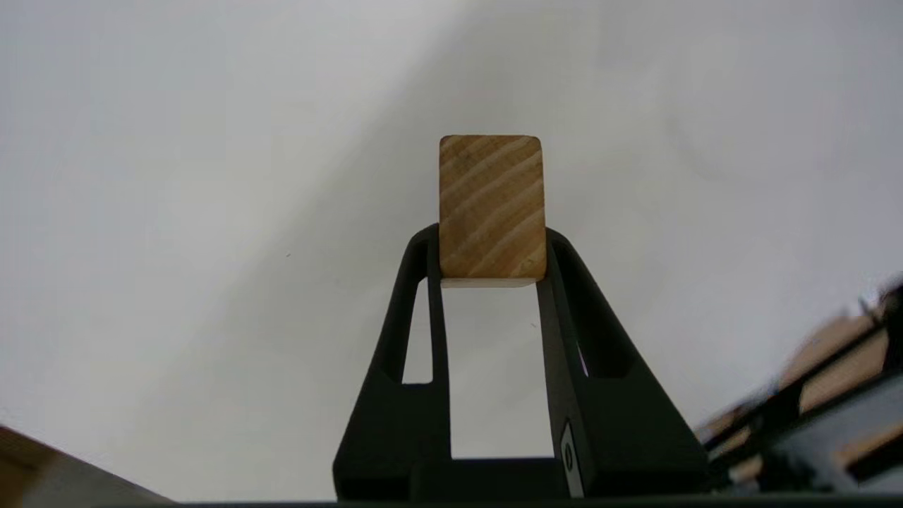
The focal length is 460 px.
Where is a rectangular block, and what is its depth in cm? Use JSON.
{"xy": [490, 164], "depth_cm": 10.6}
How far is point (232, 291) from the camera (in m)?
0.270
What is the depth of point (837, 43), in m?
0.202
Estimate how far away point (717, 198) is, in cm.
23.9
